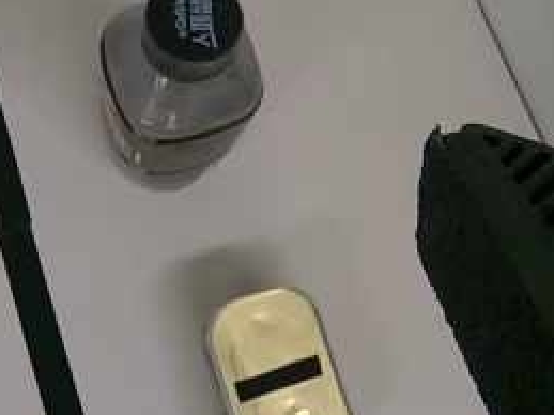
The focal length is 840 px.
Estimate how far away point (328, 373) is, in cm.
40.2
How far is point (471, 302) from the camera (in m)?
0.097
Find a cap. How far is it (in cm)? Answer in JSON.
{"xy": [195, 18], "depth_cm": 32.6}
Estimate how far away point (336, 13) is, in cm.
52.0
